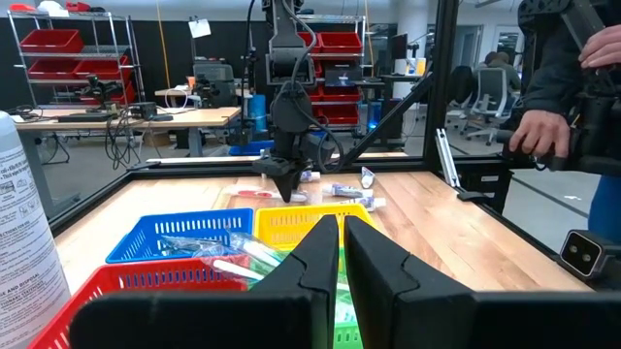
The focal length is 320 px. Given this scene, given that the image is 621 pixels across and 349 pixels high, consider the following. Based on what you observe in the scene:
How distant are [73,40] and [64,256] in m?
3.762

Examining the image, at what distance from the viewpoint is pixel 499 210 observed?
0.816 metres

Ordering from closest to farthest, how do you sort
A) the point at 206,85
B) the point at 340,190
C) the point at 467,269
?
the point at 467,269 < the point at 340,190 < the point at 206,85

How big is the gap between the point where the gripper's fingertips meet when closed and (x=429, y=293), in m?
0.053

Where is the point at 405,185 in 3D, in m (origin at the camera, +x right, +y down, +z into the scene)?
(0.200, 0.016, 0.684)

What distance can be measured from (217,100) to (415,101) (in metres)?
2.203

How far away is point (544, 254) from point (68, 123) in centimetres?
254.0

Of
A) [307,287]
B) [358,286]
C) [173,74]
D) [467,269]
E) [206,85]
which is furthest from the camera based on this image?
[173,74]

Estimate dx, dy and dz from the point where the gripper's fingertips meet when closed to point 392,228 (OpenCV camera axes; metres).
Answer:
(0.116, 0.061, 0.391)

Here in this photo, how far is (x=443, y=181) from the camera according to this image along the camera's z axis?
2.319 ft

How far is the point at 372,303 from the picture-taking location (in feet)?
0.243

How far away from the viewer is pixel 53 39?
312.8 cm

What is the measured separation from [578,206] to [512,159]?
8.369 ft

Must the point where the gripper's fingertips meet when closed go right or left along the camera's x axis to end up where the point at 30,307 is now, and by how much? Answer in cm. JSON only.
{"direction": "left", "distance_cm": 23.4}

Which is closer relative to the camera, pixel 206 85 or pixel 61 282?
pixel 61 282

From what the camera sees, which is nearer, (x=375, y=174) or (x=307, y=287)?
(x=307, y=287)

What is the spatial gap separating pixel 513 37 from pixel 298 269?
16.097 feet

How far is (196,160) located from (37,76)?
351.3 centimetres

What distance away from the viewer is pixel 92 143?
14.586 feet

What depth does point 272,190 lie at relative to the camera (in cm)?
66.5

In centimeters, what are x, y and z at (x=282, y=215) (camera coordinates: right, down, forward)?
(-4.3, 5.2, 44.0)

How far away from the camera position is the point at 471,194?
2.025 feet

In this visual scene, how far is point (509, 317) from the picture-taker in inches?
1.36

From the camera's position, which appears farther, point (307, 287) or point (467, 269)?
point (467, 269)

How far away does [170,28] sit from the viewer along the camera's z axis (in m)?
3.305

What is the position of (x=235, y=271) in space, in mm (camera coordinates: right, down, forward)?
(-73, 88, 295)

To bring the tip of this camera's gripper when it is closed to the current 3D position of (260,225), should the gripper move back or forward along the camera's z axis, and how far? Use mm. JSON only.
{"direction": "forward", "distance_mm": 310}
